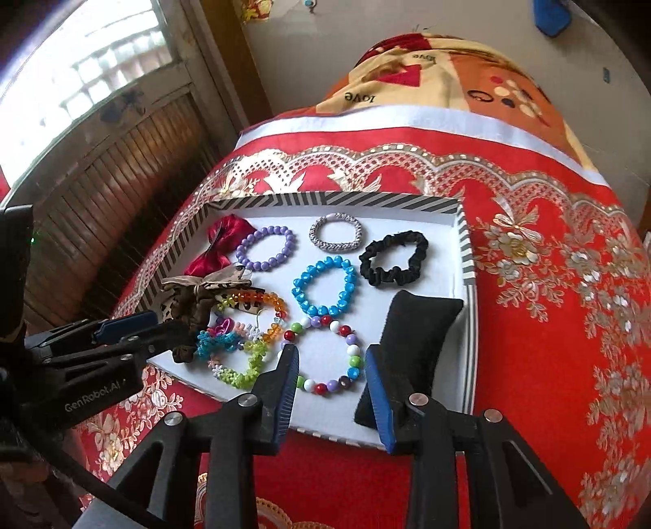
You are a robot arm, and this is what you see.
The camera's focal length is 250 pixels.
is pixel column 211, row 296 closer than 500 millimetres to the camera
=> yes
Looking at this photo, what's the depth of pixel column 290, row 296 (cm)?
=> 23.5 centimetres
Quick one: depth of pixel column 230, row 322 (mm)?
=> 230 millimetres
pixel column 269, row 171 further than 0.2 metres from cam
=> yes
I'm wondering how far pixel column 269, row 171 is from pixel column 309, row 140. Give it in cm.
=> 8.0 centimetres
